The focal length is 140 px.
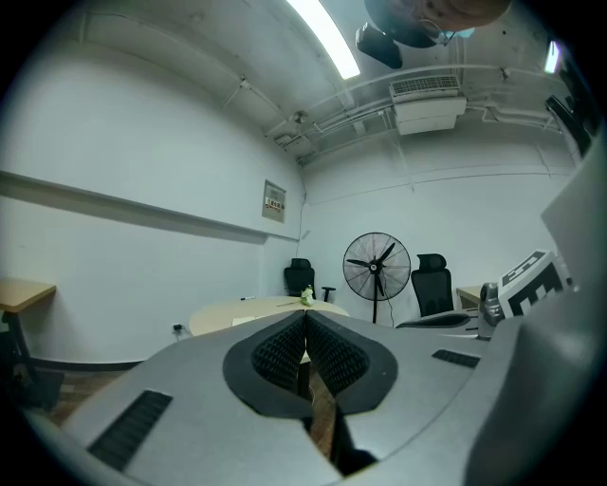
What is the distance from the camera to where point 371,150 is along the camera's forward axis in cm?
211.4

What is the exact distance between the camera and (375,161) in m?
2.07

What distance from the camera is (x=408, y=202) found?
69.37 inches

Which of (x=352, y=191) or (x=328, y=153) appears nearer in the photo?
(x=352, y=191)

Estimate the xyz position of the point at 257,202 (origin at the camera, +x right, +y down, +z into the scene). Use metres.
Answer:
(-0.603, -0.514, 1.832)

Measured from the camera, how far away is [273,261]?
6.856 feet

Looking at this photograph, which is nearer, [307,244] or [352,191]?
[352,191]

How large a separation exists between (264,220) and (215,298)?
115.0 centimetres

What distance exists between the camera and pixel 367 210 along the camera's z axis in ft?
6.84

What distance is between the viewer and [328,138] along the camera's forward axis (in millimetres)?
2369

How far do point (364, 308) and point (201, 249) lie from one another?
2.22 m

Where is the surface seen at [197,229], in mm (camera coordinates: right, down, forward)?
(-1104, -125, 1313)

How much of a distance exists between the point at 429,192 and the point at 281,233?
90.25 inches

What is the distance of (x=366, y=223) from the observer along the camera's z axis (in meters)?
2.07

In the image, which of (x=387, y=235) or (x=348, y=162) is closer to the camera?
(x=387, y=235)

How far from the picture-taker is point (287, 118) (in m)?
1.71

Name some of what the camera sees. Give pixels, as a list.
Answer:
- strip light (322, 39)

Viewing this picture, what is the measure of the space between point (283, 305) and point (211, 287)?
0.89 metres
